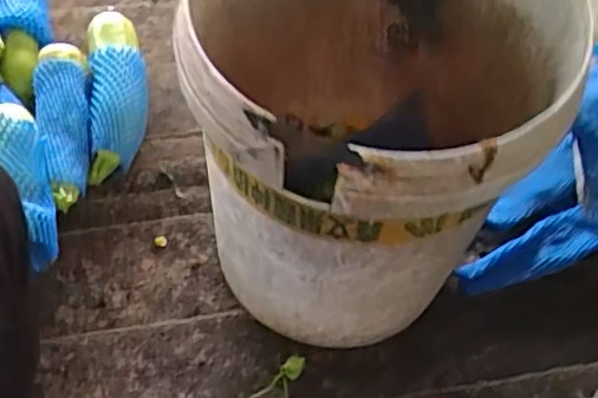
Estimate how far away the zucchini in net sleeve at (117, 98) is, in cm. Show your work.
Edge pixels: (106, 10), (110, 176)
Actual size ≈ 21.4 cm
Size in the image = sqrt((110 - 106)^2 + (176 - 10)^2) = 166 px
Focal length ≈ 700 px
Depth = focal length * actual size / size in the image = 700 * 21.4 / 166 = 90.2 cm
